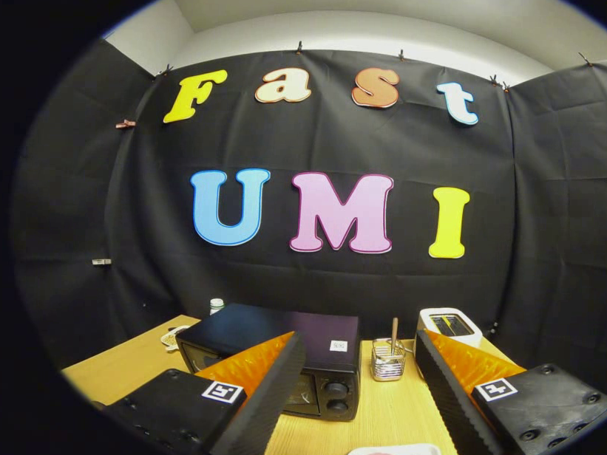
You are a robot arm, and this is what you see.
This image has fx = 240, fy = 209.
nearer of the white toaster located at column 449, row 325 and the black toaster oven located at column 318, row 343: the black toaster oven
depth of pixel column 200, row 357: 35.6 centimetres
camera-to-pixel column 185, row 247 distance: 91.6 centimetres
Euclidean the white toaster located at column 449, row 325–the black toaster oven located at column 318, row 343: 32.1 centimetres
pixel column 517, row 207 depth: 74.9 centimetres
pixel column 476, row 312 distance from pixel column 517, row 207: 57.3 centimetres
